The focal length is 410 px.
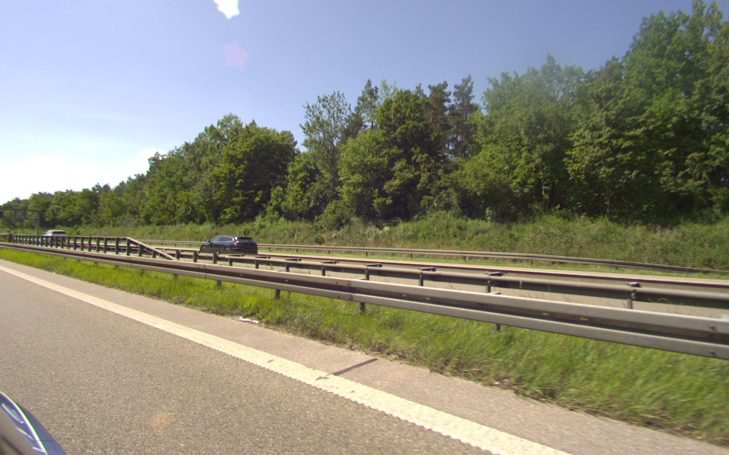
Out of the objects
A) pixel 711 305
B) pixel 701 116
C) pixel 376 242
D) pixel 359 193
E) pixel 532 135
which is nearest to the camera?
pixel 711 305

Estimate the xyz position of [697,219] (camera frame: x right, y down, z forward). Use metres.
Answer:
(19.29, -0.43, 24.27)

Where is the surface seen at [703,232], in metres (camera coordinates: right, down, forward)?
(17.59, 0.28, 21.78)

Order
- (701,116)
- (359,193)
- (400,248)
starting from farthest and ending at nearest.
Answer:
(359,193) > (400,248) > (701,116)

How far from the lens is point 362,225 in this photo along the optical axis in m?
40.9

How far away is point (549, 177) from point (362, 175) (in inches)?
647

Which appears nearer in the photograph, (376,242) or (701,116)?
(701,116)

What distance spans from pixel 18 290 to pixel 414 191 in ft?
98.0

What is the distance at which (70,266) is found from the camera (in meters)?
13.3

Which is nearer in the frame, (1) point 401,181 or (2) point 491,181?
(2) point 491,181

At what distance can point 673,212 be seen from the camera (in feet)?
84.2

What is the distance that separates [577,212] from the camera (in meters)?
28.6

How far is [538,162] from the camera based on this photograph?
3334 centimetres

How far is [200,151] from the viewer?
2731 inches

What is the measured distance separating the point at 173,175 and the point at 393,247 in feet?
169

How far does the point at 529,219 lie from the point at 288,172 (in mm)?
35758

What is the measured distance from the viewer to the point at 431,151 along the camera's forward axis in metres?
38.1

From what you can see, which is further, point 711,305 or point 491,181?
point 491,181

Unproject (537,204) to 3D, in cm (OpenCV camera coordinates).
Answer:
(1534, -204, 3667)

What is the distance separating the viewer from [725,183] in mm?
24966

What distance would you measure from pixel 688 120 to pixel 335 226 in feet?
90.2

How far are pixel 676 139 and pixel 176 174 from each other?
68360mm

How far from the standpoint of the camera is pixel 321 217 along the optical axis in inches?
1755
